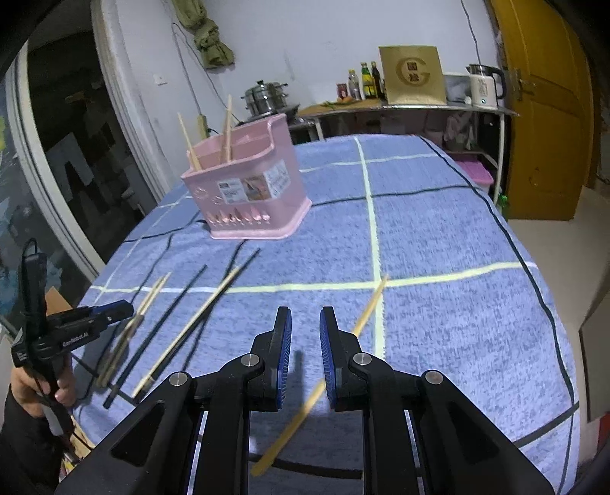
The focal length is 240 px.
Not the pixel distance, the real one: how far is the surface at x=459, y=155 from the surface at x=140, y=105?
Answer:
189.1 centimeters
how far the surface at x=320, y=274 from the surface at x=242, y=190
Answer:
13.6 centimeters
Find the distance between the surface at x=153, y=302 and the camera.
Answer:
26.6 centimeters
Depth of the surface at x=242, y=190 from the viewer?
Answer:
26.5 centimeters
